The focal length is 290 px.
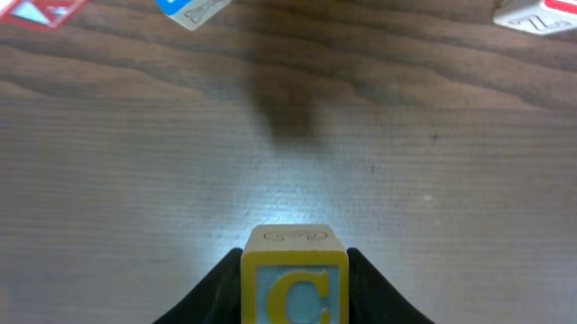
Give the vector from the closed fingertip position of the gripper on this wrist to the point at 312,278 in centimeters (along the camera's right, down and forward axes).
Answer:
(0.7, -0.2, -1.6)

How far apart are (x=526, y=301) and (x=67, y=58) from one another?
1.010ft

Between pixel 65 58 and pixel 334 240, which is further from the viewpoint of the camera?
pixel 65 58

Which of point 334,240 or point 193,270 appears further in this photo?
point 193,270

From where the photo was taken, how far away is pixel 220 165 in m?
0.163

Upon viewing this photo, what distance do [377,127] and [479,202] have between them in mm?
78

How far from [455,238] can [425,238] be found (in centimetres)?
1.9

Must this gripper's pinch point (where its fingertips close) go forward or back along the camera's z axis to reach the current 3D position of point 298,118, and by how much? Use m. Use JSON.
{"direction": "forward", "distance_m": 0.063}

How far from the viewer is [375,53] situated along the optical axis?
0.151 meters

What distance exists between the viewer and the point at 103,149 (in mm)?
159

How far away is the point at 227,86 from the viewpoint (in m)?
0.153

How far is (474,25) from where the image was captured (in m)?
0.149

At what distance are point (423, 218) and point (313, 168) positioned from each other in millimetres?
73

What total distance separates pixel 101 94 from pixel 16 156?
6.1 centimetres

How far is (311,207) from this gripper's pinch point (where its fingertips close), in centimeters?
7.7

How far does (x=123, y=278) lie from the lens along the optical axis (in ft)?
0.587

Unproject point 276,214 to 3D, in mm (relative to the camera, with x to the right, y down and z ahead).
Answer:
(-8, 30, 171)

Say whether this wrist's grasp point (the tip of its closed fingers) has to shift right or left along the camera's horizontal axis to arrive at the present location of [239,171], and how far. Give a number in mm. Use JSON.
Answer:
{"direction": "left", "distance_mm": 28}

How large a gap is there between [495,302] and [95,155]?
26.2 centimetres

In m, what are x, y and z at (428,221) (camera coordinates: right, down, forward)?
(0.083, 0.036, 0.175)

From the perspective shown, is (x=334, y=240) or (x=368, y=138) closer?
(x=334, y=240)

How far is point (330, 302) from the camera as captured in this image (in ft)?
0.261

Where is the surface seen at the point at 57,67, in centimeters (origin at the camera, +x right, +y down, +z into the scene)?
(-12.0, -4.9, 14.9)

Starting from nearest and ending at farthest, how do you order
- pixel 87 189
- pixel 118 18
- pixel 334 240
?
pixel 334 240 < pixel 118 18 < pixel 87 189

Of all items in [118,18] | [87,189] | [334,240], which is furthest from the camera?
[87,189]

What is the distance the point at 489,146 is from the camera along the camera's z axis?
0.165 meters

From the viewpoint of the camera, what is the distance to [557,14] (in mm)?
124
